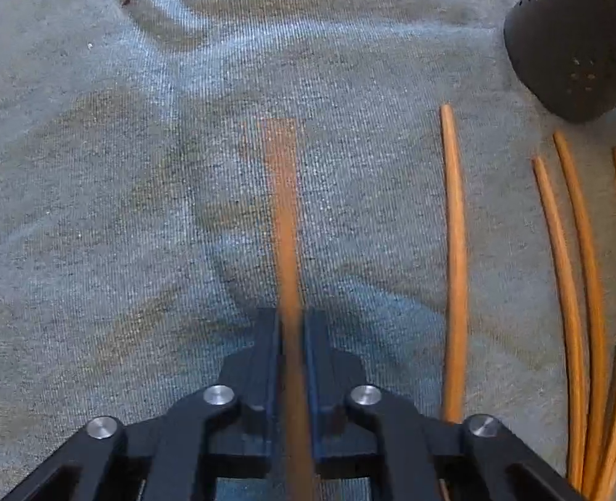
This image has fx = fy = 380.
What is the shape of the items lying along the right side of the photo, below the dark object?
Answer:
They are long, thin and rod-like, with a slight curve.
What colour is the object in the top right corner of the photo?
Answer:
The object in the top right corner is dark grey or black.
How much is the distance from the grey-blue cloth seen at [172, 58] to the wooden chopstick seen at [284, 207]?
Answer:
The vector from the grey-blue cloth seen at [172, 58] to the wooden chopstick seen at [284, 207] has a length of 8.1 cm.
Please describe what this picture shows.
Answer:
The picture shows a gripper with two dark fingers positioned around a slender orange-brown stick above a grey-blue fabric surface, with several similar sticks and part of a dark object to the right.
